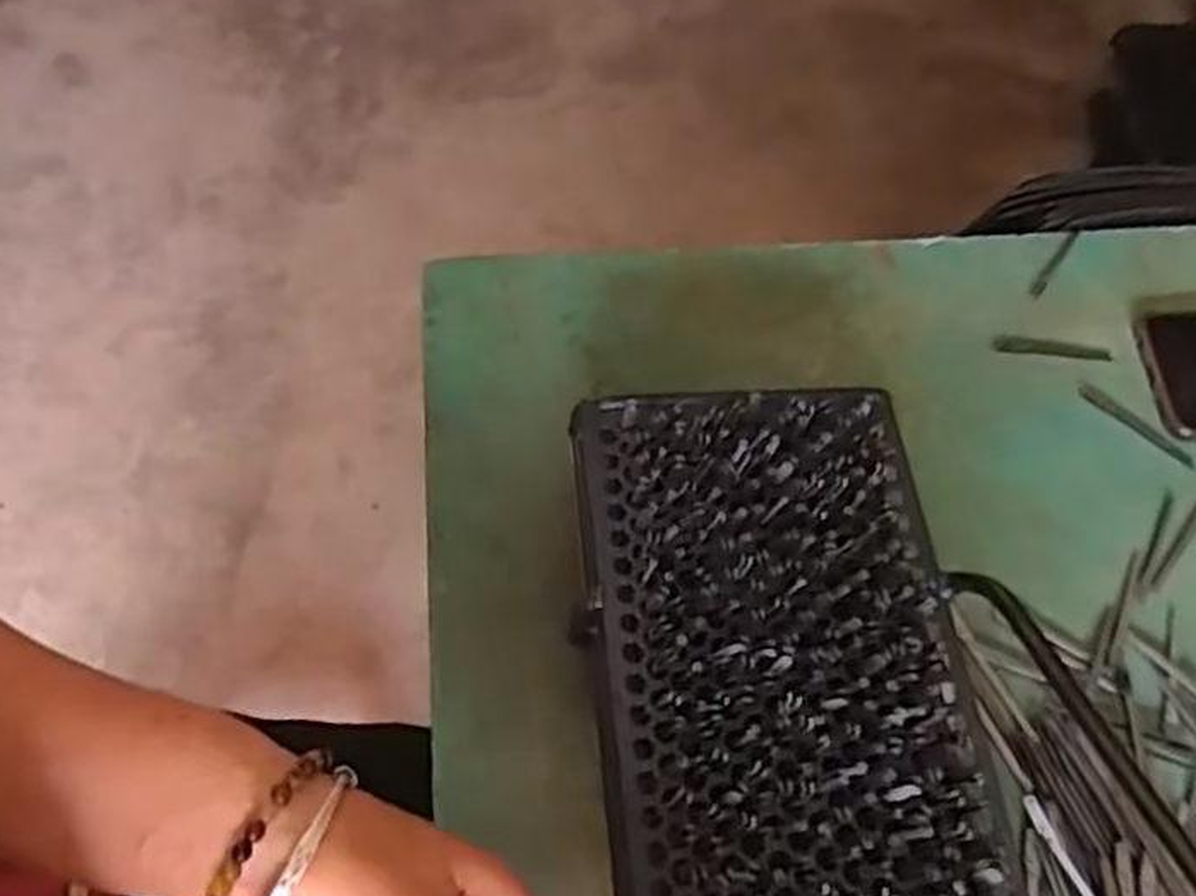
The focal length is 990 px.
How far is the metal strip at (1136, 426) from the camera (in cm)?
52.4
